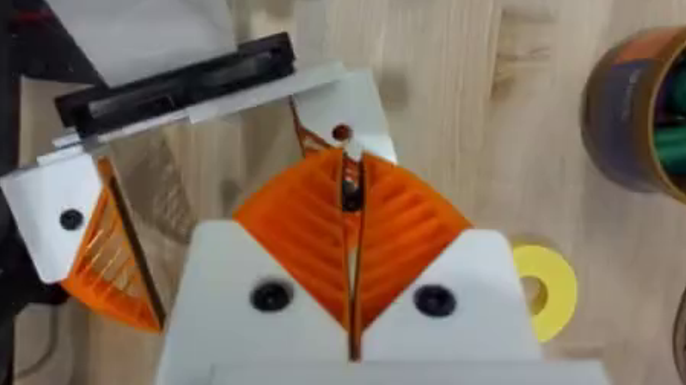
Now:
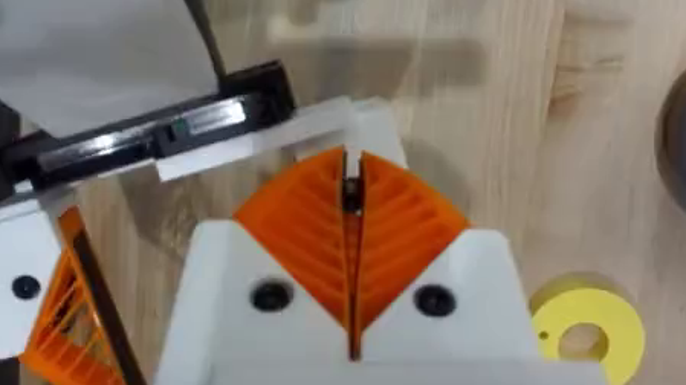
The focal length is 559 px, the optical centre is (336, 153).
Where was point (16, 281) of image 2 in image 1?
[63, 214]
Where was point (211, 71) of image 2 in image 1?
[231, 32]
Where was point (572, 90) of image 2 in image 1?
[510, 76]
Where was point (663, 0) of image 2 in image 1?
[581, 0]
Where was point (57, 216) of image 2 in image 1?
[97, 160]
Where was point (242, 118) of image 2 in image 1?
[254, 73]
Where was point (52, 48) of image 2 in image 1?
[129, 8]
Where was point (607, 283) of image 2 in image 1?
[545, 241]
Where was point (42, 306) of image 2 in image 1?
[83, 236]
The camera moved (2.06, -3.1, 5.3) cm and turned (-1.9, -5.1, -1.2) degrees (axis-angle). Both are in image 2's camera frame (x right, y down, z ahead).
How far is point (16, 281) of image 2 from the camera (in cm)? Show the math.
Match in image 1: (63, 214)
Lens distortion: small
Corrected for the turn = (63, 214) rotated by (1.9, 5.1, 1.2) degrees = (122, 188)
Shift in x = 122 - 16 = 106 px
Pixels from centre = 122 - 336 = -214 px
Depth = (focal length * move right - pixels from centre * move ahead) / shift = (559 * 2.06 - (-214) * 5.3) / 106 = (1151.54 - (-1134.2)) / 106 = 2285.74 / 106 = 21.6 cm
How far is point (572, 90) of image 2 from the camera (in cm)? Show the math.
Match in image 1: (510, 76)
Lens distortion: small
Corrected for the turn = (510, 76) rotated by (1.9, 5.1, 1.2) degrees = (569, 58)
Shift in y = 58 - 90 = -32 px
Pixels from centre = 58 - 153 = -95 px
Depth = (focal length * move down - pixels from centre * move ahead) / shift = (559 * (-3.1) - (-95) * 5.3) / (-32) = (-1732.9 - (-503.5)) / (-32) = -1229.4 / (-32) = 38.4 cm
